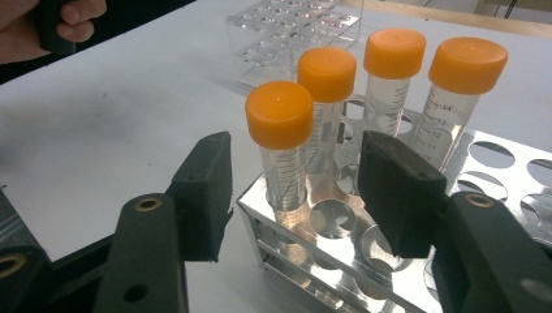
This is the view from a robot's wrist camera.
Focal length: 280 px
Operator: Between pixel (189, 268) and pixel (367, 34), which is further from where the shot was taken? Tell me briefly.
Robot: It would be pixel (367, 34).
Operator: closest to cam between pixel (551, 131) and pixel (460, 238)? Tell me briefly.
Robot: Pixel (460, 238) sits closer.
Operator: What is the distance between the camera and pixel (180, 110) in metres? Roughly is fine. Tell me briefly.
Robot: It's 0.30 m away.
